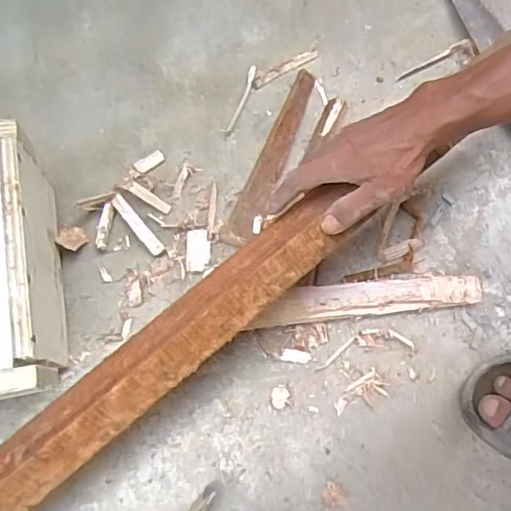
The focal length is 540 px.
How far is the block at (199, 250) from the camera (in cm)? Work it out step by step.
Edges: (198, 229), (198, 272)
Real size ≈ 5.0 cm
Apparent size = 272 − 229 = 43 px
Distance from the camera = focal length × real size ÷ apparent size = 540 × 5.0 ÷ 43 = 62.8 cm
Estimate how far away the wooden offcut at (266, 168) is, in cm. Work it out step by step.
Edges: (313, 75), (230, 244)
Real size ≈ 23.5 cm
Apparent size = √((313 − 230)² + (244 − 75)²) = 188 px
Distance from the camera = focal length × real size ÷ apparent size = 540 × 23.5 ÷ 188 = 67.5 cm
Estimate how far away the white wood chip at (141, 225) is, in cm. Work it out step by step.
Edges: (113, 196), (161, 254)
Real size ≈ 8.6 cm
Apparent size = √((161 − 113)² + (254 − 196)²) = 75 px
Distance from the camera = focal length × real size ÷ apparent size = 540 × 8.6 ÷ 75 = 61.9 cm
